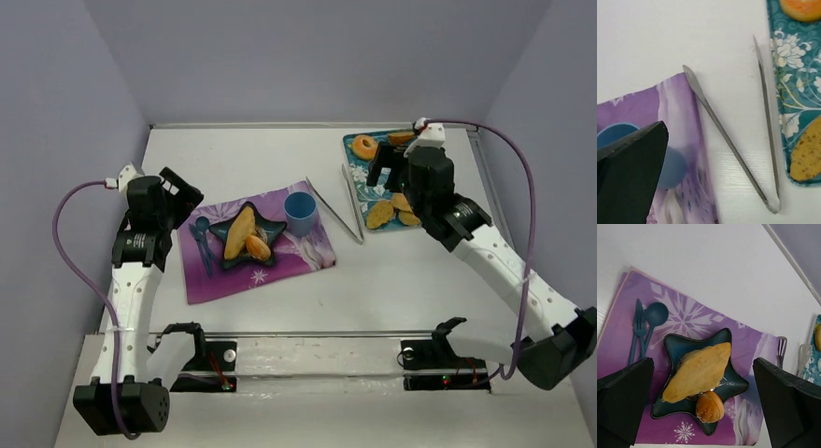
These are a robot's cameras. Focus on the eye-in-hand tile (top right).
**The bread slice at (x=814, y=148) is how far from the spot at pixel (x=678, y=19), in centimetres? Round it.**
35

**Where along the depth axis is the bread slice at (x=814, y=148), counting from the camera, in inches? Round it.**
15

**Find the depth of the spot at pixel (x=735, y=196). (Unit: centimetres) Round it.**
42

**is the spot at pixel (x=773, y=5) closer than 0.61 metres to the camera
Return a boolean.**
True

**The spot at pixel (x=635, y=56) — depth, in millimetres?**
559

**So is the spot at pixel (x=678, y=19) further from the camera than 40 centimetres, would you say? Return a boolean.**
True

